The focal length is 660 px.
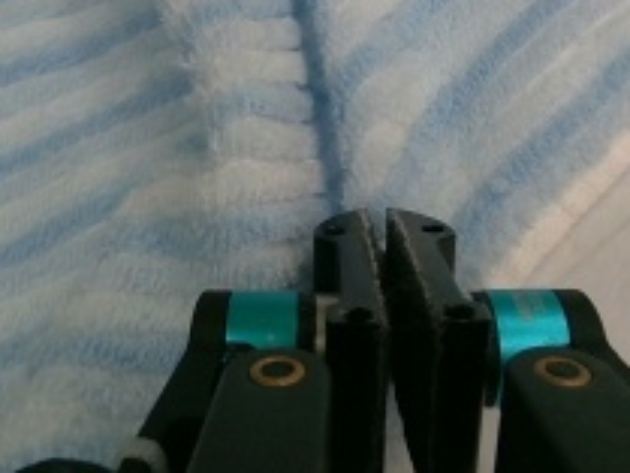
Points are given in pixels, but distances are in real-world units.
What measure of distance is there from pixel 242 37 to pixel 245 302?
0.056 metres

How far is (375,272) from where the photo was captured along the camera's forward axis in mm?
84

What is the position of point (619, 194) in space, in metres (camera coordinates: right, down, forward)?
(0.055, -0.008, 0.118)

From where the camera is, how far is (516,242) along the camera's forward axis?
0.369 feet

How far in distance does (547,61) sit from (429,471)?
0.282ft

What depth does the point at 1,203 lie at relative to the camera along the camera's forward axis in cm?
10.5

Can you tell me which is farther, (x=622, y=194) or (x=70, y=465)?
(x=622, y=194)

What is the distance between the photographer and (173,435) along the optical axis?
68 millimetres

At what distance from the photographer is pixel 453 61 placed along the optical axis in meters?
0.129

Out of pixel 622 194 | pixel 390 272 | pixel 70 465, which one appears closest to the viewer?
pixel 70 465

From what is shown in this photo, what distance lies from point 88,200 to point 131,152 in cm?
1.1

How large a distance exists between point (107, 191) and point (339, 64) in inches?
1.74

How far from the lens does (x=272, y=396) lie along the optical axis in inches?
2.53

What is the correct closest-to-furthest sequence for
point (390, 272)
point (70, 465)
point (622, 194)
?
point (70, 465) → point (390, 272) → point (622, 194)

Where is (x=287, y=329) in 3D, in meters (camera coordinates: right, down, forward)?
(-0.003, 0.011, 0.079)

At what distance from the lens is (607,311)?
0.361 feet

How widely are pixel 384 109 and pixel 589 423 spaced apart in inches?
2.44

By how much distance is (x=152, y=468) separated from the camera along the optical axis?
0.061 metres

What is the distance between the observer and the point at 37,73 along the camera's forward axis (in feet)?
0.396

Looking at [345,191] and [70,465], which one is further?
[345,191]

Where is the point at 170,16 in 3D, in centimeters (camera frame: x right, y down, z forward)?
(-2.6, -4.0, 12.0)

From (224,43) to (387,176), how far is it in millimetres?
38

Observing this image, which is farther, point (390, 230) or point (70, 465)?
point (390, 230)
